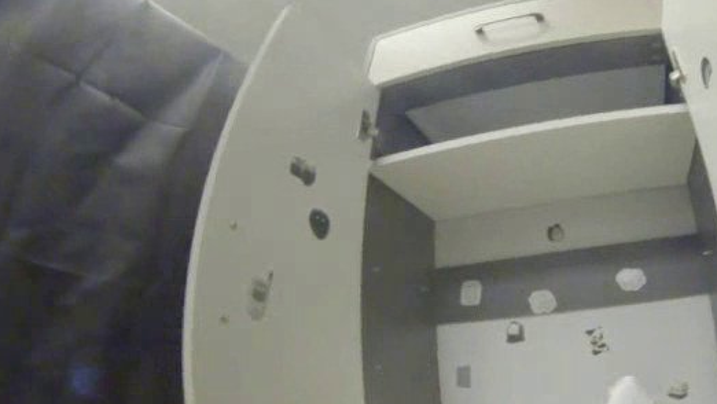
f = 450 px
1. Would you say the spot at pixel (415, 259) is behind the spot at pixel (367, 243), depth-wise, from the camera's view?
Yes.
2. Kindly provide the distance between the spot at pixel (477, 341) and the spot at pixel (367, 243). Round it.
About 30 cm.
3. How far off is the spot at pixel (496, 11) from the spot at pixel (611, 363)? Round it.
About 72 cm.
